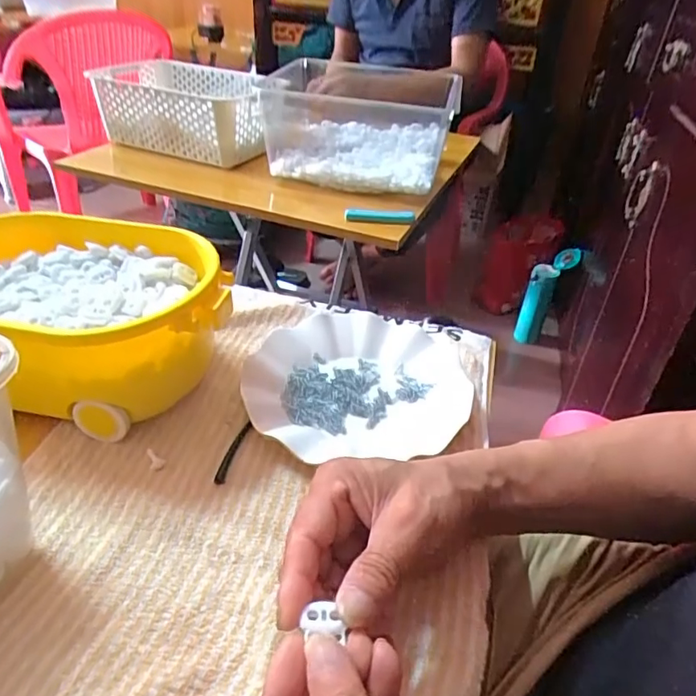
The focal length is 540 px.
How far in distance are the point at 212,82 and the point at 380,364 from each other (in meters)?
0.789

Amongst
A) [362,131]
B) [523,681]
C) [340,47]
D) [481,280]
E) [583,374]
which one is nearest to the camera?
[523,681]

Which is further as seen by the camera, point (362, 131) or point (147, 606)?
point (362, 131)

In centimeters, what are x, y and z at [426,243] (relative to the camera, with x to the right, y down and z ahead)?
(22.0, -29.4, 149.9)

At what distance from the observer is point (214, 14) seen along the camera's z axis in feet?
7.470

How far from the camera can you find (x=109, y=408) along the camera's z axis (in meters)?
0.383

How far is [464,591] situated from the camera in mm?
320

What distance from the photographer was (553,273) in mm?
1319

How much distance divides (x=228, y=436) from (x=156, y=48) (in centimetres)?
125.9

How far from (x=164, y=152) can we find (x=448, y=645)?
90.4 cm

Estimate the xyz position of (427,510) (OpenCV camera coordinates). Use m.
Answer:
(0.040, 0.082, 0.270)

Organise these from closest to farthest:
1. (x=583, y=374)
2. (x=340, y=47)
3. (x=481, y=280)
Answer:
(x=583, y=374) < (x=340, y=47) < (x=481, y=280)

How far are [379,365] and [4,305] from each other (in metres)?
0.301

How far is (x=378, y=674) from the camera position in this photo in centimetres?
23.2

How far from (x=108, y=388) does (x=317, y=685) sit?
24.3 centimetres

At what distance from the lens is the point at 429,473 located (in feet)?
0.960

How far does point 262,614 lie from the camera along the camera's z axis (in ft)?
0.985

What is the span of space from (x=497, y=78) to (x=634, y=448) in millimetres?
1494

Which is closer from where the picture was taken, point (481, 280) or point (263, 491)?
point (263, 491)

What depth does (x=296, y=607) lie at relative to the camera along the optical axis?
249mm

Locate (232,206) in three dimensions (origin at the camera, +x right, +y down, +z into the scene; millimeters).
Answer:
(-173, -211, 802)

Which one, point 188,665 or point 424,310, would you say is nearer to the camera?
point 188,665

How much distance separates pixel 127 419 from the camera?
39.0cm
